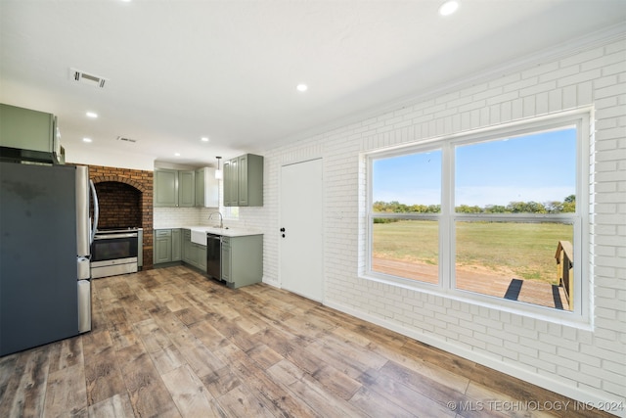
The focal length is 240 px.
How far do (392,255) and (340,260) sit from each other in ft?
2.27

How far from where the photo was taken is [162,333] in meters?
2.60

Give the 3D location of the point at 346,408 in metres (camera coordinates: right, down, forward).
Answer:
(0.23, 1.39, 1.64)

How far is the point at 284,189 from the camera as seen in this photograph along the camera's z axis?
4.14m

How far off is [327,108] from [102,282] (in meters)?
5.04

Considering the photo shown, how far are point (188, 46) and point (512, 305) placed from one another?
340cm

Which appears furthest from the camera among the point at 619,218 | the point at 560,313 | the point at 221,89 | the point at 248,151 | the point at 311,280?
the point at 248,151

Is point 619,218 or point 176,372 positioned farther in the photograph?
point 176,372

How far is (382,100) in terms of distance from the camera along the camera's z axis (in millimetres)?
2625

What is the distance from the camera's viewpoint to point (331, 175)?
337cm

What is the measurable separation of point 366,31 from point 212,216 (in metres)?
5.65

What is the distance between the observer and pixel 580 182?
1.81 metres

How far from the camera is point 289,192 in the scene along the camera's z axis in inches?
159

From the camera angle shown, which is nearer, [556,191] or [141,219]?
[556,191]

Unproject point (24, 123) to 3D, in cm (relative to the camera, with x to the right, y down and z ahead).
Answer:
(-306, -90, 250)

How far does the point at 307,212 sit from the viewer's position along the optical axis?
147 inches

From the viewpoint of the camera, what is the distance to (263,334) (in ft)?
8.50

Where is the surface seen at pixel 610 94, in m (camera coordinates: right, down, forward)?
(2.05, -0.79, 1.62)

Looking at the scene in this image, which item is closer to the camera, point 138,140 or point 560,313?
point 560,313

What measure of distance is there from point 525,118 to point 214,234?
14.9 feet

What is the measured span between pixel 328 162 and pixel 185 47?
82.5 inches

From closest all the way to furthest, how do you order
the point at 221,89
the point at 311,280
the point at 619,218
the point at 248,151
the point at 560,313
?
the point at 619,218, the point at 560,313, the point at 221,89, the point at 311,280, the point at 248,151

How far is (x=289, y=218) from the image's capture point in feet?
13.2
